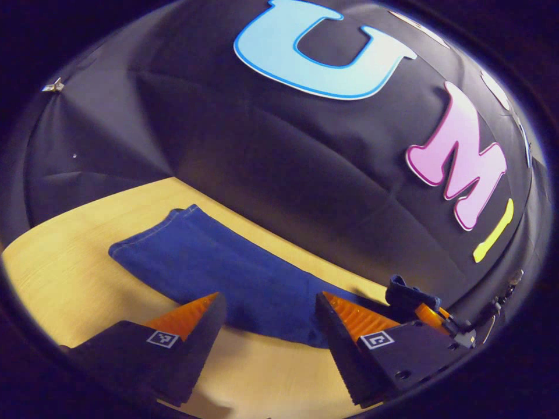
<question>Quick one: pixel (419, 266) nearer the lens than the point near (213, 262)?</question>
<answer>No</answer>
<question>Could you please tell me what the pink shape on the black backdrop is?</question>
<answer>A letter M</answer>
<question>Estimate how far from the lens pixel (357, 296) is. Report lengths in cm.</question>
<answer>39.6</answer>
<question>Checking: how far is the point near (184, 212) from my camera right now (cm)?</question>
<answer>34.1</answer>
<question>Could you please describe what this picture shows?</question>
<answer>A fisheye view from a gripper with black and orange fingers shows a dark blue piece of fabric lying on a light wooden table, with colourful cut-out letters on a black cloth backdrop behind it.</answer>
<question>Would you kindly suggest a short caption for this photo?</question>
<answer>Gripper reaching towards blue fabric</answer>
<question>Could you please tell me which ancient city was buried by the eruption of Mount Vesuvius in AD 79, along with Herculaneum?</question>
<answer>The Roman city of Pompeii was buried by that eruption.</answer>
